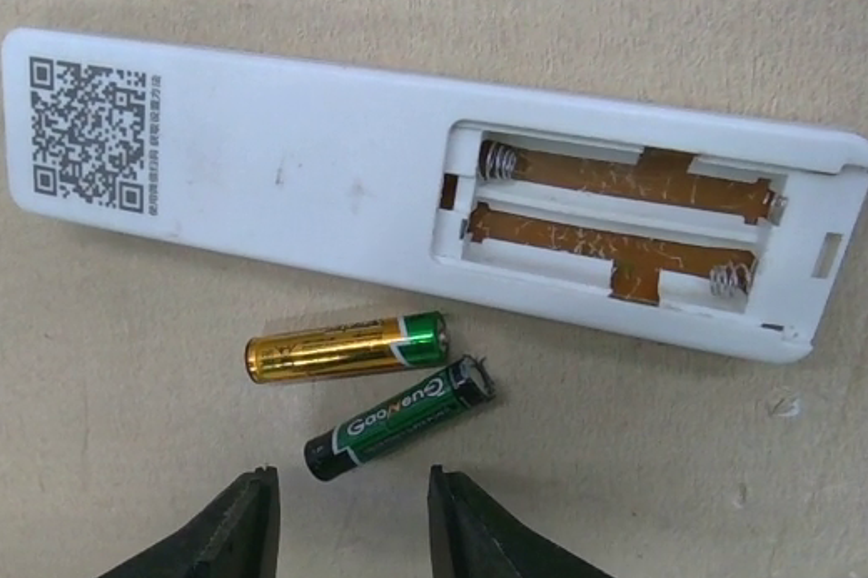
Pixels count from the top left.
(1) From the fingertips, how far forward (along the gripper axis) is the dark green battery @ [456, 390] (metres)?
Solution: 0.011 metres
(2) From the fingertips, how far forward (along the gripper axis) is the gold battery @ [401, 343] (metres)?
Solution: 0.018 metres
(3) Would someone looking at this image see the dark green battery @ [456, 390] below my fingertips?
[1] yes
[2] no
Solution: 2
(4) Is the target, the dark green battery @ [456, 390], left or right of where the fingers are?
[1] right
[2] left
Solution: 1
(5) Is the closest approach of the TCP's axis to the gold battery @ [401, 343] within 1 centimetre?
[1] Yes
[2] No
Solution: 2
